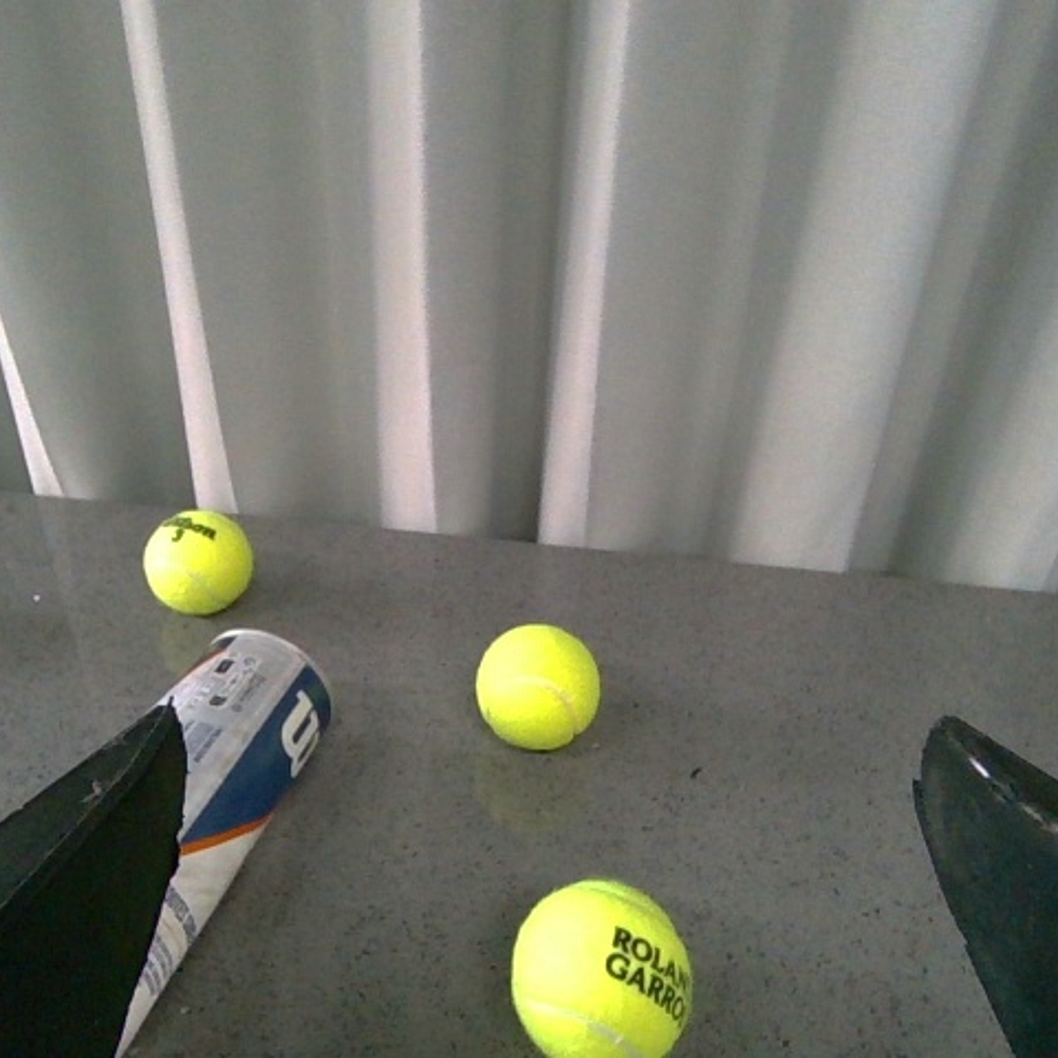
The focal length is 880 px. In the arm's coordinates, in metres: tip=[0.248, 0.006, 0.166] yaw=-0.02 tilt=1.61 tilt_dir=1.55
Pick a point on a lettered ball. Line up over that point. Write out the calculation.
Lettered ball: at (602, 970)
Where the gripper would land: below the picture
Gap right in the picture ≈ 0.036 m
Gap up in the picture ≈ 0.120 m
Picture right, in the arm's axes = (cos(yaw), sin(yaw)) = (cos(-0.02), sin(-0.02)) = (1.000, -0.020)
Picture up, in the arm's axes = (-sin(yaw), cos(yaw)) = (0.020, 1.000)
Move = gap right × picture right + gap up × picture up = 0.036 × (1.000, -0.020) + 0.120 × (0.020, 1.000) = (0.038, 0.119) m
Goal = tip + move = (0.248, 0.006) + (0.038, 0.119) = (0.286, 0.125) m
Length of the move = √(0.038² + 0.119²) = 0.125 m
Already lined up (within 0.02 m)? 0.125 ≥ 0.02, so no
